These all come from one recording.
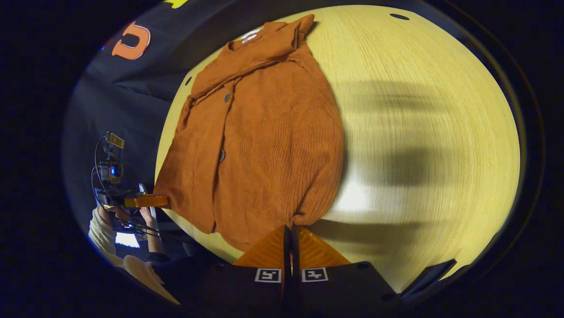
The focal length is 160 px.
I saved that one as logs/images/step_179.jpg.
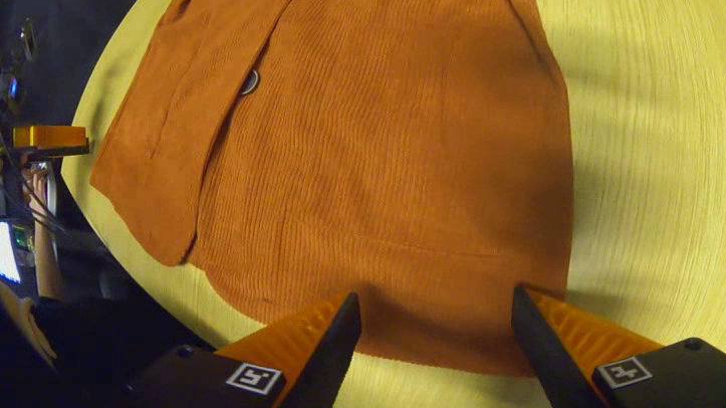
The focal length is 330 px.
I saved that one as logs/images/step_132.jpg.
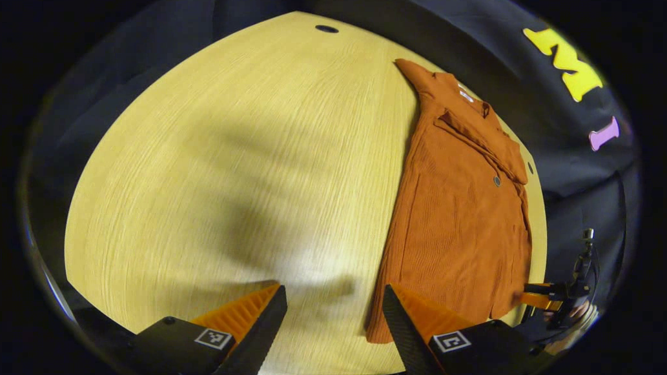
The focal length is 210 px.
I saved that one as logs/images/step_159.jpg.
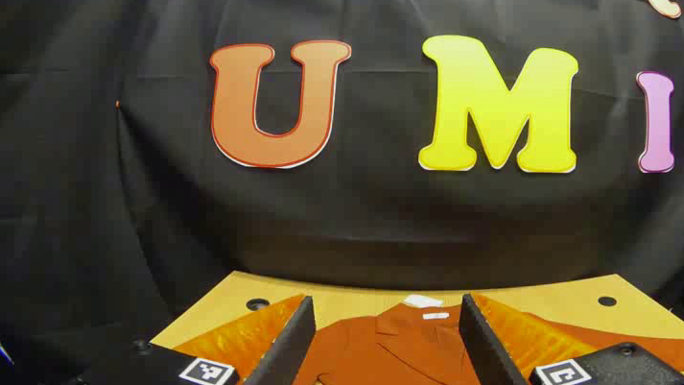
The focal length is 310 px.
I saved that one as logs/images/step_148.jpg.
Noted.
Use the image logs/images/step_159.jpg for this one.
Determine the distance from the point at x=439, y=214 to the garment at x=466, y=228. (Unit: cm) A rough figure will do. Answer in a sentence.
The direct distance between the point at x=439, y=214 and the garment at x=466, y=228 works out to 6 cm.
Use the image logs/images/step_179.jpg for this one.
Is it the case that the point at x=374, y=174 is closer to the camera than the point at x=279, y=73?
Yes.
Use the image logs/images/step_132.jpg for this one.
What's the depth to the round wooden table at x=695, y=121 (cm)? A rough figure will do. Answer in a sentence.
The round wooden table at x=695, y=121 appears at a camera distance of 10 cm.
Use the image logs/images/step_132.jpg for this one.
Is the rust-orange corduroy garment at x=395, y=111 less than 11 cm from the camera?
No.
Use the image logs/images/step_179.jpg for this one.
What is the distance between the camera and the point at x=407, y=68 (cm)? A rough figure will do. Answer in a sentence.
The z-distance from the camera to the point at x=407, y=68 is 12 cm.
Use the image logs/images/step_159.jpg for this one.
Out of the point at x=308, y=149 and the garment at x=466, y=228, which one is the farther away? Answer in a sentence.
Checking the point at x=308, y=149 against the garment at x=466, y=228, the farther from the camera turns out to be the garment at x=466, y=228.
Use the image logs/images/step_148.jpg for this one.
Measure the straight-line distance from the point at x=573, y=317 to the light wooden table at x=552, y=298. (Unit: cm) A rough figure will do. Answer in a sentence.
As the crow flies, the point at x=573, y=317 to the light wooden table at x=552, y=298 is 10 cm.
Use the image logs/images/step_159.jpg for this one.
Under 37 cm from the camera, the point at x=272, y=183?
Yes.
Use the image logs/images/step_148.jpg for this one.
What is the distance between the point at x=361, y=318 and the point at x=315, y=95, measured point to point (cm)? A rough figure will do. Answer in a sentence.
The Euclidean distance from the point at x=361, y=318 to the point at x=315, y=95 measures 53 cm.
